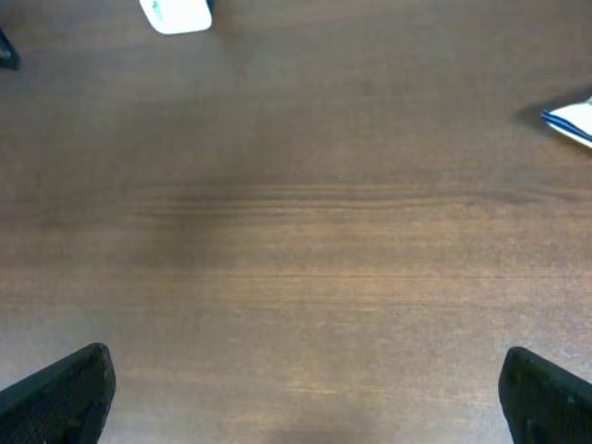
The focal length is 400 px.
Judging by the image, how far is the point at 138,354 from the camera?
0.41m

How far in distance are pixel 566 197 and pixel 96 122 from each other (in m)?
0.56

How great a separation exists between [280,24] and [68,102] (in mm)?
316

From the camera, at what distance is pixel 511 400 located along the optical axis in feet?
0.29

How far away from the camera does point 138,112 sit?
0.53 m

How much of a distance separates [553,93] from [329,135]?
0.24m

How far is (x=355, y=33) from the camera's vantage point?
1.652 feet

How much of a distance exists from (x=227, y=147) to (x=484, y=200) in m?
0.29

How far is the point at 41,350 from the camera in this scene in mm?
436

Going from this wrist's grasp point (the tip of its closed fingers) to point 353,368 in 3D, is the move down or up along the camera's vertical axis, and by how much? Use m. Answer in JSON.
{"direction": "down", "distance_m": 0.099}

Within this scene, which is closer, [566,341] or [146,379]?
[566,341]

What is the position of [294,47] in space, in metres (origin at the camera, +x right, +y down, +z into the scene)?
(-0.002, -0.226, 0.516)

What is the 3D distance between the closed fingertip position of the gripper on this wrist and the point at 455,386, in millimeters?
301

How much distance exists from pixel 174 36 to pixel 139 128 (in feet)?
0.51

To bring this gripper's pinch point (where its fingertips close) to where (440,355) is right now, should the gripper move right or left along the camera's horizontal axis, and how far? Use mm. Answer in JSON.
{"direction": "right", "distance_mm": 127}

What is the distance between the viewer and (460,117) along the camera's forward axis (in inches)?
16.95

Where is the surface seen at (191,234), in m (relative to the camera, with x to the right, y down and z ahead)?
(-0.116, 0.014, 0.448)

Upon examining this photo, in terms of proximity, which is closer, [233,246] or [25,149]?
[233,246]

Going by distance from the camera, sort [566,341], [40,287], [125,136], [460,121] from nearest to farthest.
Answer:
[566,341] → [460,121] → [40,287] → [125,136]

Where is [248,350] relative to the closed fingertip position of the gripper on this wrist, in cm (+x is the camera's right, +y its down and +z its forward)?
(-4.8, 9.0, 29.4)

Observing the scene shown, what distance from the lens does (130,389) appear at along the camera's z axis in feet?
1.31

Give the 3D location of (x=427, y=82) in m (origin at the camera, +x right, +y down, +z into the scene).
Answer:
(0.152, -0.161, 0.456)

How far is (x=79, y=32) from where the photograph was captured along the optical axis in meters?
0.62

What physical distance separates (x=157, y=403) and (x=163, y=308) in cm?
9.2

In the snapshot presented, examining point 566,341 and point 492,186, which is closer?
point 566,341

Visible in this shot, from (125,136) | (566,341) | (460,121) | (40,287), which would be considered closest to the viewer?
(566,341)

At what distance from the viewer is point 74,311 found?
0.44 meters
